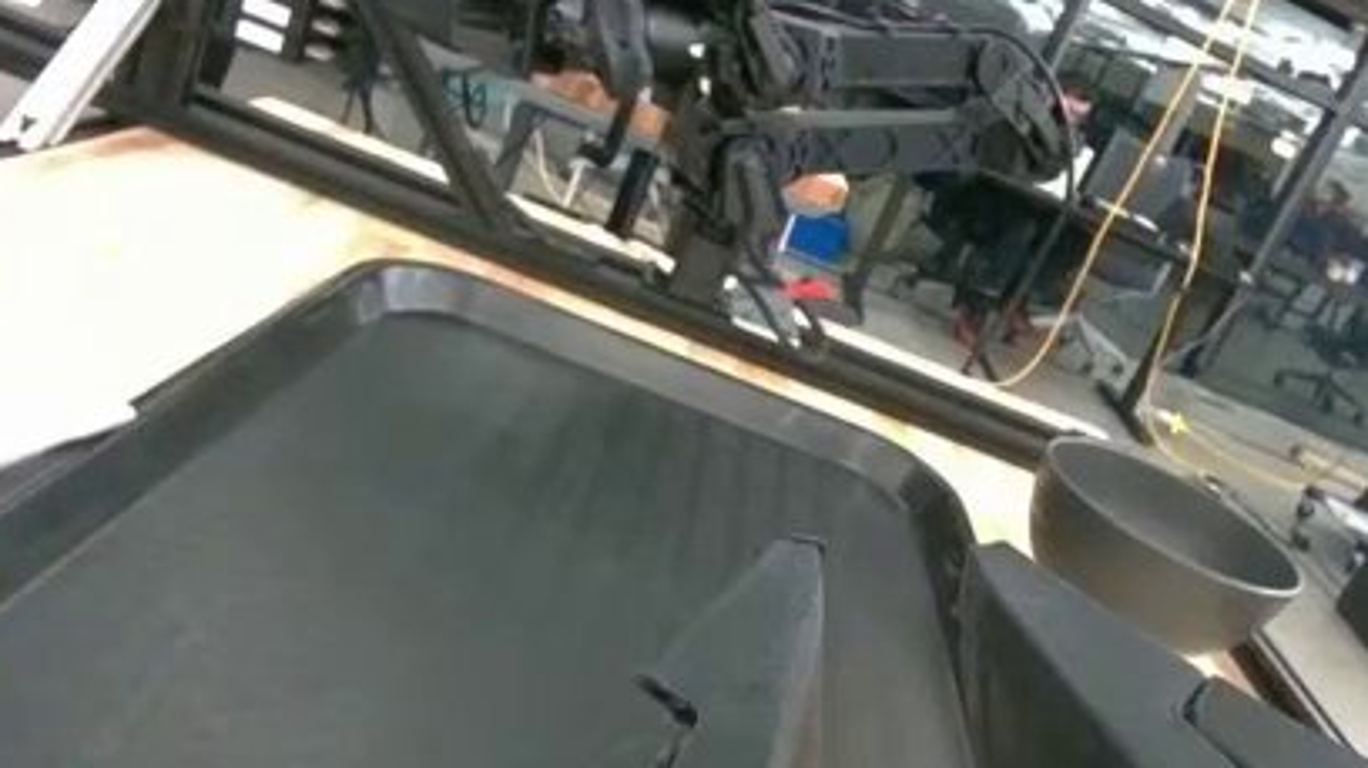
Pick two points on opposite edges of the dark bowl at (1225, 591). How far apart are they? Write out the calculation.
True size: about 13.4 cm
Opposite edges: (1040, 471), (1267, 620)
Apparent size = sqrt((1267 - 1040)^2 + (620 - 471)^2) = 272 px
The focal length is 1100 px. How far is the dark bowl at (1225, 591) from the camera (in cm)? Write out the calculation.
Distance from the camera = focal length * true size / apparent size = 1100 * 13.4 / 272 = 54.2 cm
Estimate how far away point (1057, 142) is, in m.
0.791
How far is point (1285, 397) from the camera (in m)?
4.616
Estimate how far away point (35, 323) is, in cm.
44.4
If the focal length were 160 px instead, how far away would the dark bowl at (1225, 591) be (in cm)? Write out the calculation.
Distance from the camera = focal length * true size / apparent size = 160 * 13.4 / 272 = 7.9 cm
